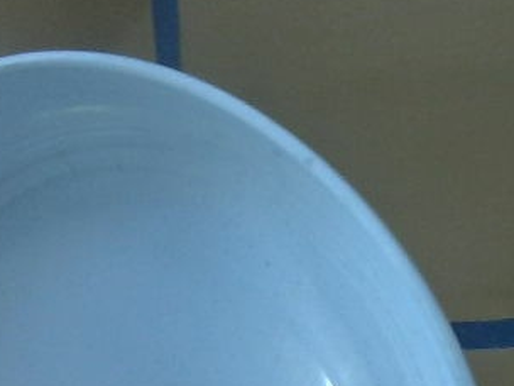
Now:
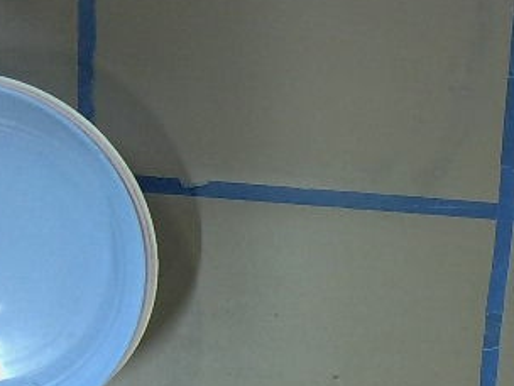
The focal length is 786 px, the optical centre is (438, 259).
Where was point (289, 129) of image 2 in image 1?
[506, 222]
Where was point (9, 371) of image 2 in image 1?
out of view
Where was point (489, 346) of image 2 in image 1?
out of view
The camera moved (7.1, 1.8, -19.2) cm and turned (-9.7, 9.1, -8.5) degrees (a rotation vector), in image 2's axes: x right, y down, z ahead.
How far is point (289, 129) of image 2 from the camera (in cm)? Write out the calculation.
Match in image 1: (506, 222)
Lens distortion: small
Corrected for the turn = (506, 222) rotated by (9.7, -9.1, 8.5) degrees = (396, 88)
Shift in x = 396 - 289 = 107 px
Pixels from centre = 396 - 438 = -42 px
Depth = (focal length * move right - pixels from centre * move ahead) / shift = (786 * 7.1 - (-42) * (-19.2)) / 107 = (5580.6 - 806.4) / 107 = 4774.2 / 107 = 44.6 cm
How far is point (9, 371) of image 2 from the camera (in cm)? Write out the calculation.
Match in image 1: out of view, so can't triangulate
Depth: about 46.2 cm
